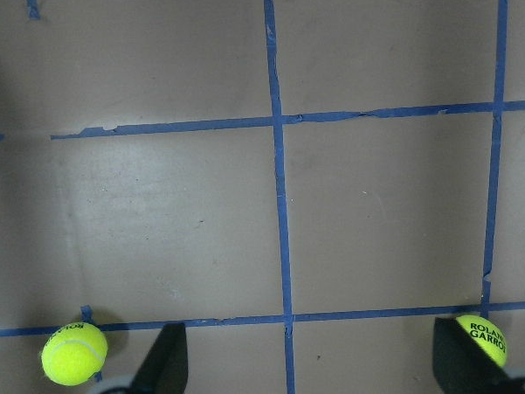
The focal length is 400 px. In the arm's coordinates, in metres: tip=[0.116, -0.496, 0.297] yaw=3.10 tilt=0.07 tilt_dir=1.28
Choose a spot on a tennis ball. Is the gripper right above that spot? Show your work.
Tennis ball: pixel (74, 352)
Spot straight below the gripper: (293, 192)
Error right in the picture ≈ -0.240 m
Error up in the picture ≈ -0.165 m
Picture right, in the arm's axes = (cos(yaw), sin(yaw)) = (cos(3.10), sin(3.10)) = (-0.999, 0.042)
Picture up, in the arm's axes = (-sin(yaw), cos(yaw)) = (-0.042, -0.999)
Move = error right · picture right + error up · picture up = -0.240 · (-0.999, 0.042) + (-0.165) · (-0.042, -0.999) = (0.247, 0.155) m
New position = tip + move = (0.116, -0.496) + (0.247, 0.155) = (0.363, -0.341) m
Length of the move = √(0.247² + 0.155²) = 0.292 m
Lined up (within 0.02 m)? 0.292 ≥ 0.02, so no
